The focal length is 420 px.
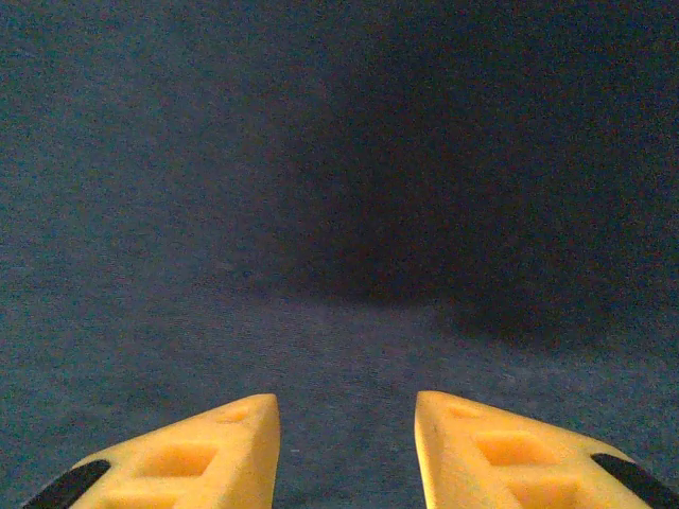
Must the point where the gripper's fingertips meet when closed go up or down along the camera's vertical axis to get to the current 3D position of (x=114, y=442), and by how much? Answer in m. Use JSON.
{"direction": "down", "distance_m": 0.033}

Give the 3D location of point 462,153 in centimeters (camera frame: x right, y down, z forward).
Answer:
(3.1, -2.6, 10.6)

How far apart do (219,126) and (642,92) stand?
0.355 feet

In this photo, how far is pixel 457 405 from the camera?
0.268ft

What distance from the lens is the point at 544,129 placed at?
0.10m

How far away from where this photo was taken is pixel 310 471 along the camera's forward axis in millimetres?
132

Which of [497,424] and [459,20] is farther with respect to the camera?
[459,20]

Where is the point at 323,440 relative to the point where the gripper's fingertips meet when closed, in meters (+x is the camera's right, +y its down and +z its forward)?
(-0.007, 0.023, 0.036)

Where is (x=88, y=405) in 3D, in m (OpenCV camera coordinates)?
(-0.093, 0.055, 0.149)

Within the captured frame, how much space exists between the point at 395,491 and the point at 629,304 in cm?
8.5

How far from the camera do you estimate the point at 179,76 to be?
0.393 ft

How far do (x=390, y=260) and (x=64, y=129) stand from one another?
0.11m

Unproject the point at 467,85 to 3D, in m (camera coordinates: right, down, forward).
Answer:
(0.031, -0.042, 0.103)

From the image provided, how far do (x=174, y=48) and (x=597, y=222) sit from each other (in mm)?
125

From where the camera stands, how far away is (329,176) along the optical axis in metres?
0.11

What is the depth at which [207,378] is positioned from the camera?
0.444ft

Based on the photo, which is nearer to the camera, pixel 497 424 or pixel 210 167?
pixel 497 424

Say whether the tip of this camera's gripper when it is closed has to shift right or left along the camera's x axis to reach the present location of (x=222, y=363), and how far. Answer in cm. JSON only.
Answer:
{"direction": "left", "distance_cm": 4.0}

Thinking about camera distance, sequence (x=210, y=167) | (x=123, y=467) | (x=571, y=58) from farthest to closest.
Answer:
(x=210, y=167) → (x=571, y=58) → (x=123, y=467)

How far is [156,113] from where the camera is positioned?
0.12m

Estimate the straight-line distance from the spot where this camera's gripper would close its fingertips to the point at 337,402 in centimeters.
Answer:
3.4

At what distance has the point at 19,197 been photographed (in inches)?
5.55

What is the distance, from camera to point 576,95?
98mm

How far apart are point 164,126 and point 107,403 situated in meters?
0.10

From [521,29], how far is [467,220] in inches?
1.86

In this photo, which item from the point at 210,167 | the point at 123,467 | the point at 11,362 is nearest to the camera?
the point at 123,467
